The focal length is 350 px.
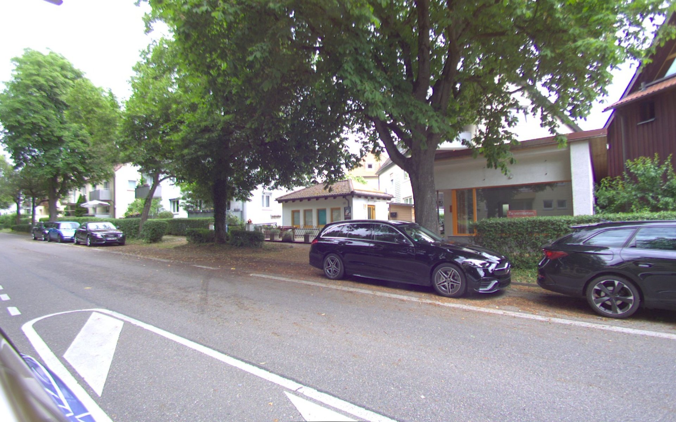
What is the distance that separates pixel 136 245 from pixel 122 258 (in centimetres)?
796

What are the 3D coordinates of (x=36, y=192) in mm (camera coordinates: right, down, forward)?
(-33905, -1954, 40185)

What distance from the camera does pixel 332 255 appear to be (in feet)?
27.6

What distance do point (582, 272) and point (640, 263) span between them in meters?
0.69

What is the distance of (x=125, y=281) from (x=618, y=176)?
63.4ft

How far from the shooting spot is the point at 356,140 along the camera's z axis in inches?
629

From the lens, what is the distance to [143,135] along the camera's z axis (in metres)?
14.3

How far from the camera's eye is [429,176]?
32.8ft

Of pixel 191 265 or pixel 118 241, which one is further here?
pixel 118 241

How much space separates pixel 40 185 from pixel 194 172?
133 feet

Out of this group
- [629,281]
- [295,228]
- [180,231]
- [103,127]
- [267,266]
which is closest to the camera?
[629,281]

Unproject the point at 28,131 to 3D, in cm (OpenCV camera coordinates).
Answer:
(-2566, -645, 2962)

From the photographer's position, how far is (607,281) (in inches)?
205

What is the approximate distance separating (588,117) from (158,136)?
13646mm

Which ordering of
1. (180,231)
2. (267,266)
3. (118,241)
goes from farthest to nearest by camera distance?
(180,231)
(118,241)
(267,266)

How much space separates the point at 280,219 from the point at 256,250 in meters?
14.7

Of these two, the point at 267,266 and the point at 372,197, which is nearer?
the point at 267,266

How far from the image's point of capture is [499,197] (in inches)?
719

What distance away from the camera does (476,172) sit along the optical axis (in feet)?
46.8

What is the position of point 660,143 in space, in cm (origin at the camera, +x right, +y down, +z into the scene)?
(1168, -230, 1251)

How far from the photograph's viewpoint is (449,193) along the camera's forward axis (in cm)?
1652

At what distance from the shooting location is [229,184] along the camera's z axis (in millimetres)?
19547

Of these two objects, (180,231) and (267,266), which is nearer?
(267,266)
